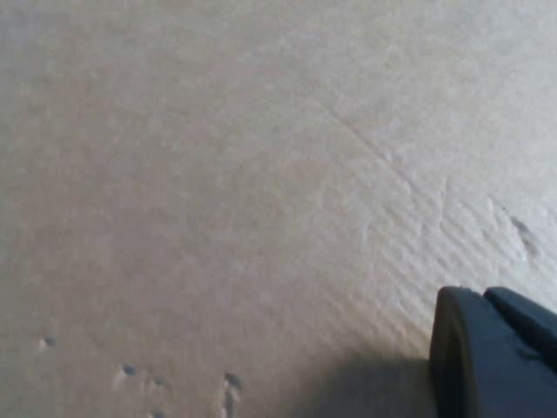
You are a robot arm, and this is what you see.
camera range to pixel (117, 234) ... 0.11 m.
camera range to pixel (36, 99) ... 0.12 m.
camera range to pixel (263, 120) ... 0.13 m.
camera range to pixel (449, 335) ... 0.10 m.
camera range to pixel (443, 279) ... 0.12 m.
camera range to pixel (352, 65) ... 0.15 m.
